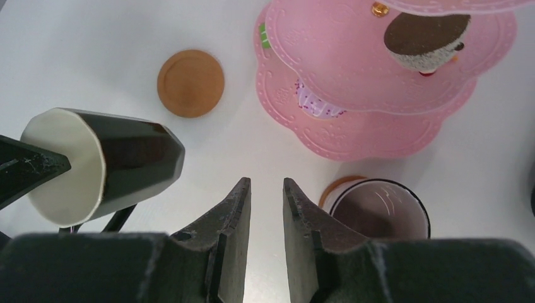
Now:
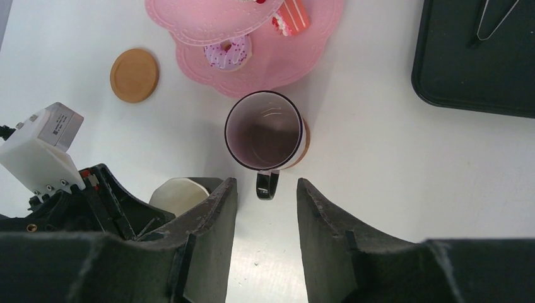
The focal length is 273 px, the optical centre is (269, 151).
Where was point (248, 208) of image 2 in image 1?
hidden
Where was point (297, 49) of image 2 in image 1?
[404, 118]
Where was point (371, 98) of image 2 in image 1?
[472, 199]
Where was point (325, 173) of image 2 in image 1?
hidden
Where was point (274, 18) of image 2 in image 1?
hidden
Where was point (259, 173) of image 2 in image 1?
hidden
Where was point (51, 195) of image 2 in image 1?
moved
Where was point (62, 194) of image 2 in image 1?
moved
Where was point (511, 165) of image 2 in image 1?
out of view
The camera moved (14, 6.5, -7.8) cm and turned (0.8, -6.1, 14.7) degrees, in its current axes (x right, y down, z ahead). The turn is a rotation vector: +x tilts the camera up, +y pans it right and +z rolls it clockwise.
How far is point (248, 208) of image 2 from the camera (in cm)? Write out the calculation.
Same point in image 1: hidden, so can't triangulate
Estimated depth ≈ 39.6 cm
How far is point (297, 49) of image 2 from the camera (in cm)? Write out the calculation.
Same point in image 1: (404, 118)
Lens distortion: small
With the camera's turn undone = (404, 118) rotated by (-0.8, 6.1, -14.7) degrees = (428, 81)
Disparity in x = 428 - 297 = 131 px
Pixels from centre = 428 - 269 = 159 px
Depth = (focal length * move right - pixels from centre * move ahead) / disparity = (273 * 14 - 159 * (-7.8)) / 131 = (3822 - (-1240.2)) / 131 = 5062.2 / 131 = 38.6 cm
